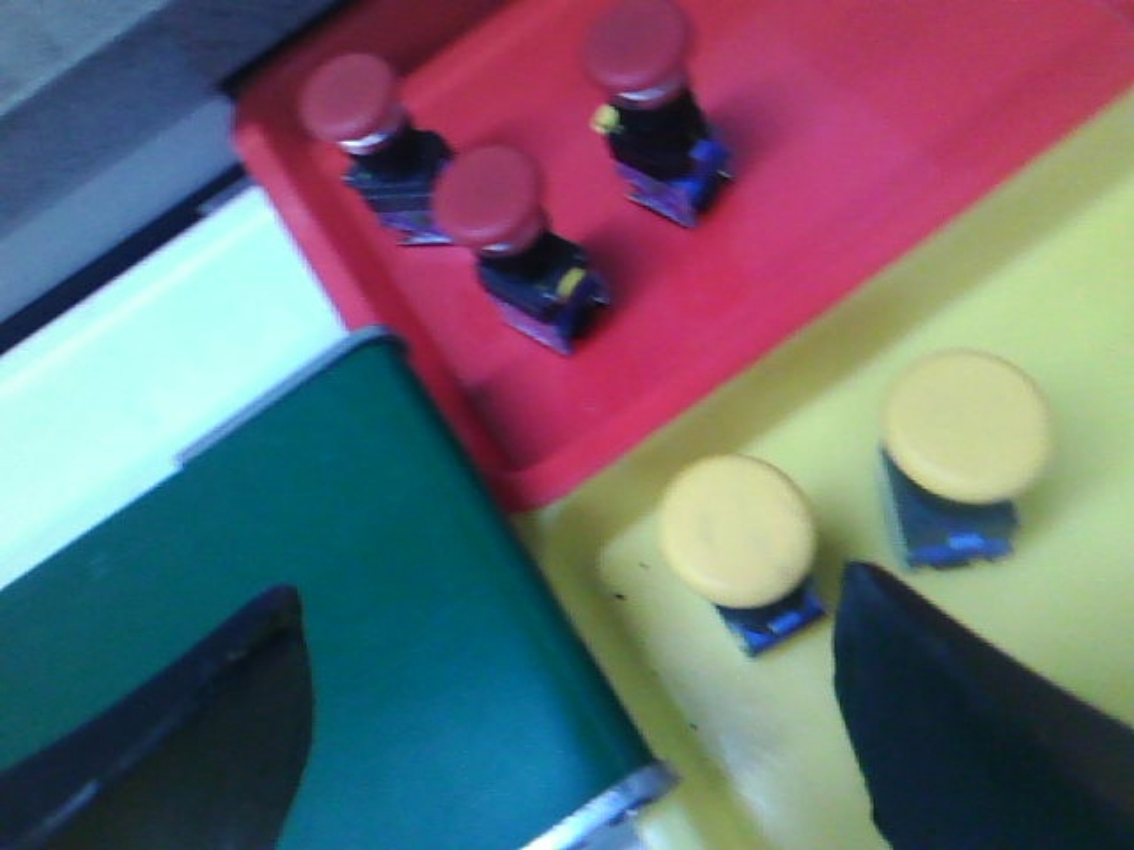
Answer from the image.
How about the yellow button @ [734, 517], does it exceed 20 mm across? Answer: Yes.
